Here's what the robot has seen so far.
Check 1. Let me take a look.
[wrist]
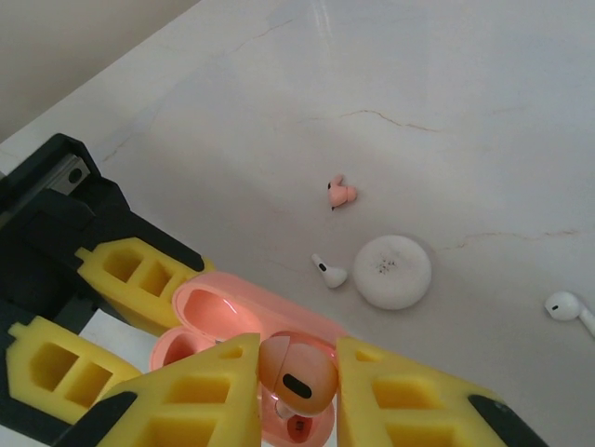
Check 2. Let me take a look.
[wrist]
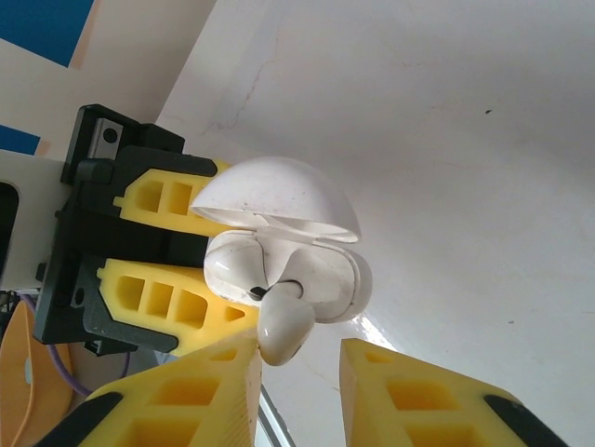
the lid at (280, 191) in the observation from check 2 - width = 17 mm
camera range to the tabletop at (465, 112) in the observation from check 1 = 304 mm
